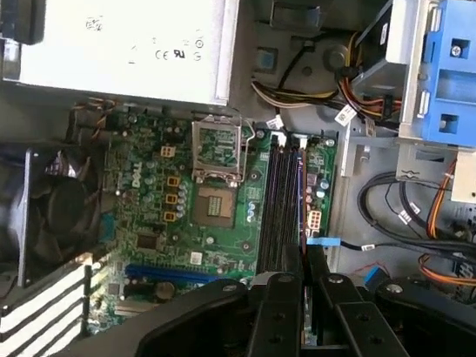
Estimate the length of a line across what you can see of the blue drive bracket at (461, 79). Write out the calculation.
Real span ≈ 8.2 cm
Edges: (453, 144), (472, 1)
Apparent span = √((472 − 453)² + (144 − 1)²) = 144 px
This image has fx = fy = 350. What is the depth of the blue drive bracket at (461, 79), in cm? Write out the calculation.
Distance from the camera = focal length × real span / apparent span = 350 × 8.2 / 144 = 19.9 cm
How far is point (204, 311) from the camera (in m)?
0.096
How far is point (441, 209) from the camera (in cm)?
36.9
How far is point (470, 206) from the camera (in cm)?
36.0
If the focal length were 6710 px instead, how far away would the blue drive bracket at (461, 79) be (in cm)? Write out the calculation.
Distance from the camera = focal length × real span / apparent span = 6710 × 8.2 / 144 = 382.1 cm
